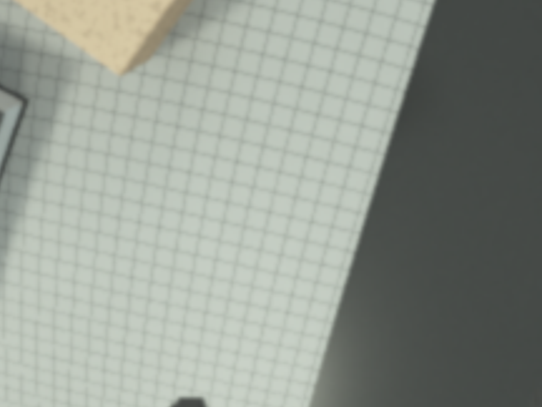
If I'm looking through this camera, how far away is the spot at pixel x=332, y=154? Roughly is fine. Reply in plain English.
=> Roughly 236 millimetres from the viewpoint.
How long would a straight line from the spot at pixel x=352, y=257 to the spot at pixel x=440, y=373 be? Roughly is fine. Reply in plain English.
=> Roughly 67 millimetres in a straight line.
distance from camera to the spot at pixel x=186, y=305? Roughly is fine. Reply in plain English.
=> The camera is 262 millimetres from the spot at pixel x=186, y=305.
